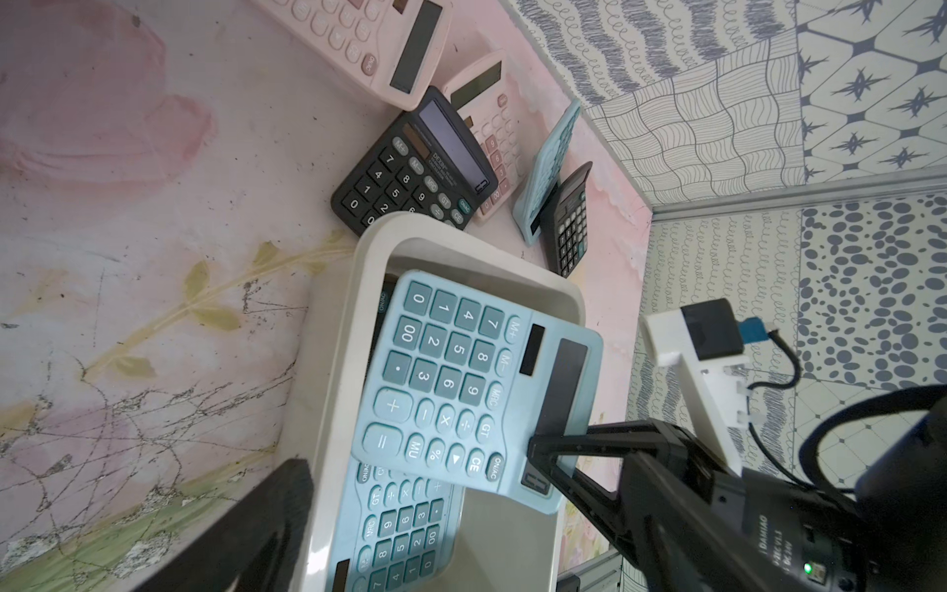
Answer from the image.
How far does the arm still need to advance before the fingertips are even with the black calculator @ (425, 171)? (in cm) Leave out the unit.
27.4
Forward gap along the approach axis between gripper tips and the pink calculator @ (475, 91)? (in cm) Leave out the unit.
34.1
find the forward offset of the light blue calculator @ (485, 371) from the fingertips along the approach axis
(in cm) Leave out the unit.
11.2
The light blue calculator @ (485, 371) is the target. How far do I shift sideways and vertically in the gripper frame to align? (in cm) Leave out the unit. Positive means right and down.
[1.2, 5.8]
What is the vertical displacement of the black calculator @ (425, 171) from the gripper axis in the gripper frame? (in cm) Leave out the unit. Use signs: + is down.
-3.7
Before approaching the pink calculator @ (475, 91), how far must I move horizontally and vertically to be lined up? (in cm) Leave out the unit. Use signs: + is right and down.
[0.9, -10.3]
